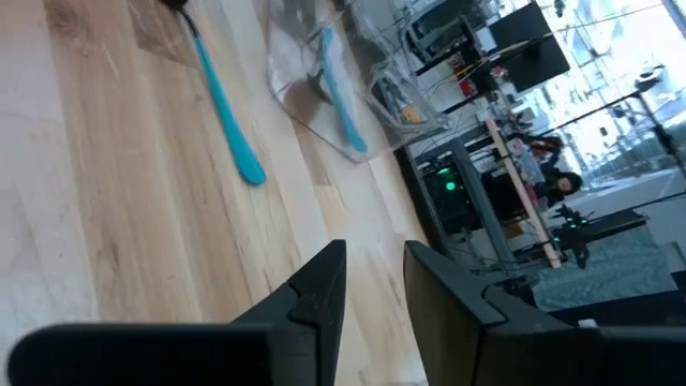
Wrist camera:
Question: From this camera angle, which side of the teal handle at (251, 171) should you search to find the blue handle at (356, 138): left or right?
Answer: Right

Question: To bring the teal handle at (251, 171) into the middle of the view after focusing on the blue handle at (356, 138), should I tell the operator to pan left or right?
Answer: Left

